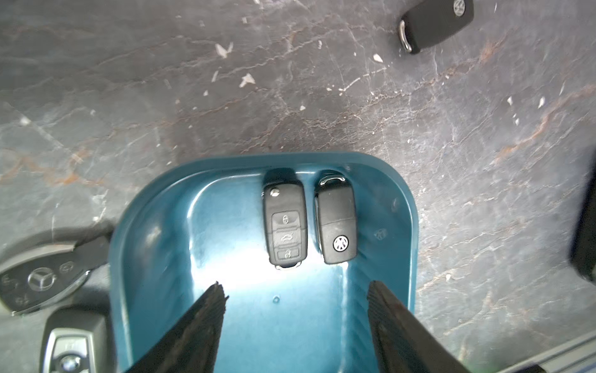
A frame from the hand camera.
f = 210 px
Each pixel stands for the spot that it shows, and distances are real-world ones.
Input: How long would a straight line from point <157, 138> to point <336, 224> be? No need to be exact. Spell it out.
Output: Fourteen centimetres
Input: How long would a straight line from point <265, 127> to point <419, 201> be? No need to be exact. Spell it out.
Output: Sixteen centimetres
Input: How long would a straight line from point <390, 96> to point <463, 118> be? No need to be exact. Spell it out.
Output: Nine centimetres
